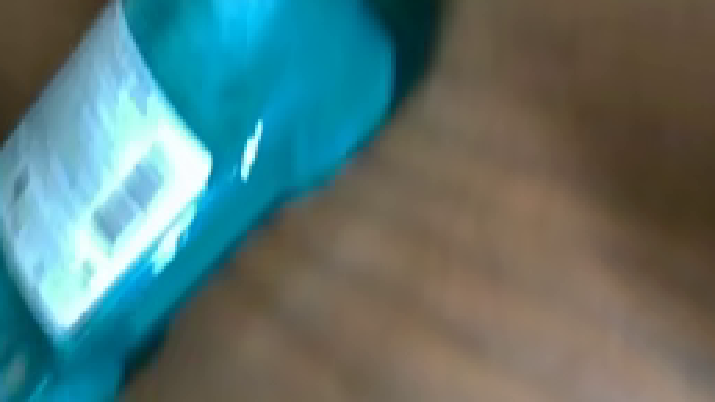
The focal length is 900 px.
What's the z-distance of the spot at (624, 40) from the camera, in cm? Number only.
17.5
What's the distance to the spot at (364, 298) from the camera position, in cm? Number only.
19.4
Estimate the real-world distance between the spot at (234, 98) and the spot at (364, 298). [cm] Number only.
5.1
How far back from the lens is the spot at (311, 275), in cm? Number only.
20.3
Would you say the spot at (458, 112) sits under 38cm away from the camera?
yes
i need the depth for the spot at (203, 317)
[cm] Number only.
21.7
